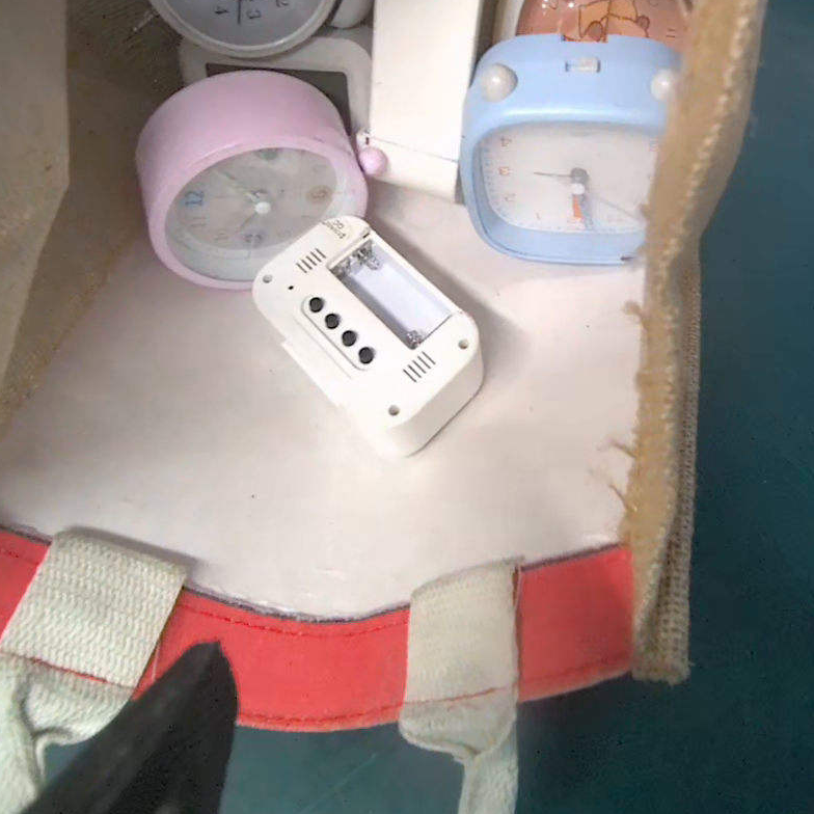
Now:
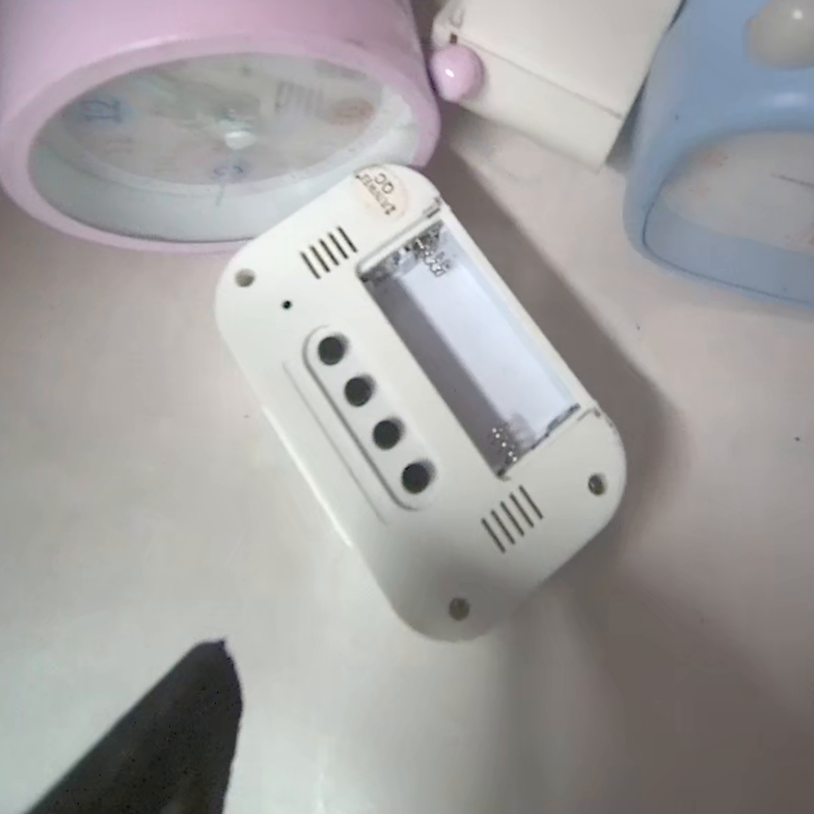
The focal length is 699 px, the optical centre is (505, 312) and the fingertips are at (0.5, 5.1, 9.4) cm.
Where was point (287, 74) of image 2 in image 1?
[284, 171]
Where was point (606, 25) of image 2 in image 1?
[437, 116]
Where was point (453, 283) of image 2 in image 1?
[382, 273]
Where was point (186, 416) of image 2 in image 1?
[241, 368]
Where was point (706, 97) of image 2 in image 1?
[473, 125]
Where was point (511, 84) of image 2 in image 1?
[400, 160]
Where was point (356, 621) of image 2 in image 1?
[344, 463]
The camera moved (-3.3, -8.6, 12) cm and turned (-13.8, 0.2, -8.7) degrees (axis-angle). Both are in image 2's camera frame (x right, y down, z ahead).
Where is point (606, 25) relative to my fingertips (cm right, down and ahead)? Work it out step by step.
Match in image 1: (437, 116)
Lens distortion: small
Without the rotation = (437, 116) rotated by (13.8, -0.2, 8.7) degrees = (475, -92)
Disparity in x = 475 - 606 = -131 px
Pixels from centre = 475 - 505 = -30 px
Depth = (focal length * move right - pixels from centre * move ahead) / disparity = (699 * (-3.3) - (-30) * 12) / (-131) = (-2306.7 - (-360)) / (-131) = -1946.7 / (-131) = 14.9 cm
Right of the camera: about 2.2 cm
Down from the camera: about -5.7 cm
Offset = (right, down, depth) - fingertips = (2.2, -5.7, 14.9) - (0.5, 5.1, 9.4) = (1.7, -10.8, 5.5) cm
Would the fingertips close on that exact spot? no
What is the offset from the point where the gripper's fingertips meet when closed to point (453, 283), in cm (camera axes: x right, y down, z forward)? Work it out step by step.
Match in image 1: (382, 273)
Lens distortion: small
Without the rotation = (382, 273) rotated by (13.8, -0.2, 8.7) degrees = (394, 79)
Disparity in y = 79 - 283 = -204 px
Pixels from centre = 79 - 312 = -233 px
Depth = (focal length * move down - pixels from centre * move ahead) / disparity = (699 * (-8.6) - (-233) * 12) / (-204) = (-6011.4 - (-2796)) / (-204) = -3215.4 / (-204) = 15.8 cm
Right of the camera = (x - centre x) * depth / focal length = (453 - 505) * 15.8 / 699 = -1.2 cm
Down from the camera = (y - centre y) * depth / focal length = (283 - 312) * 15.8 / 699 = -0.7 cm
Offset = (right, down, depth) - fingertips = (-1.2, -0.7, 15.8) - (0.5, 5.1, 9.4) = (-1.7, -5.8, 6.4) cm
Would the fingertips close on that exact spot? no
